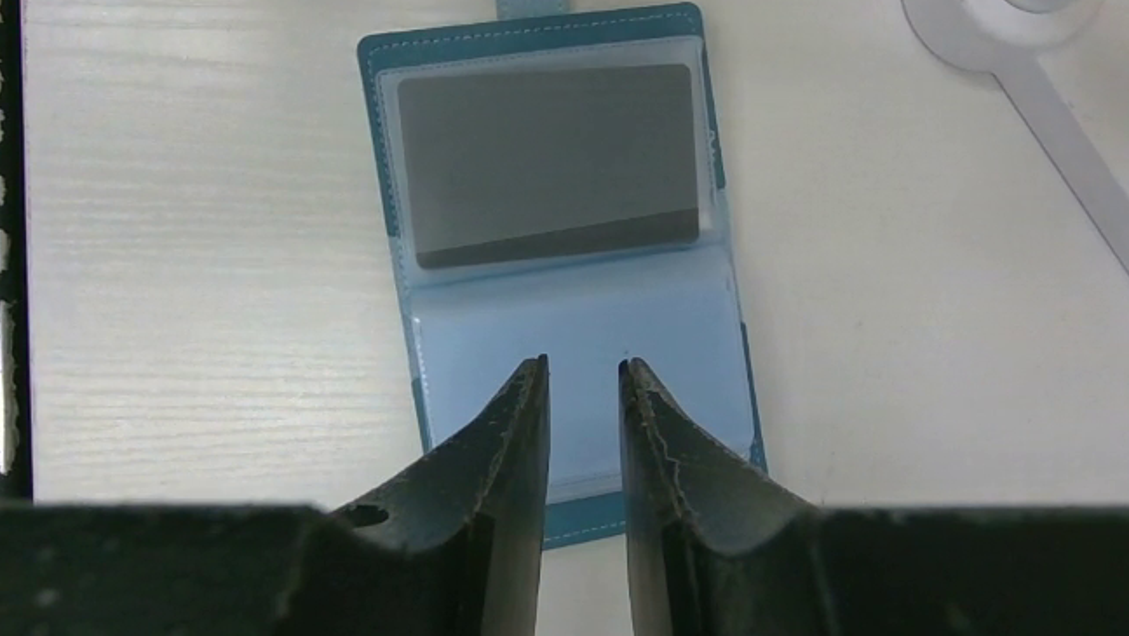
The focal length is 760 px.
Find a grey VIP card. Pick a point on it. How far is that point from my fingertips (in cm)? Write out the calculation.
Where the fingertips would meet: at (582, 371), depth ~ 15.0 cm
Grey VIP card: at (549, 154), depth ~ 21.9 cm
Ahead = object depth - fingertip depth = 21.9 - 15.0 = 6.9 cm
Right of the fingertips ~ -1.0 cm
Down from the fingertips ~ -5.5 cm
Distance = sqrt(ahead**2 + right**2 + down**2) = sqrt(6.9**2 + (-1.0)**2 + (-5.5)**2) = 8.9 cm
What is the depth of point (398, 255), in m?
0.217
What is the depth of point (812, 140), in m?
0.245
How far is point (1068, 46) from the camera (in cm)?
23.8
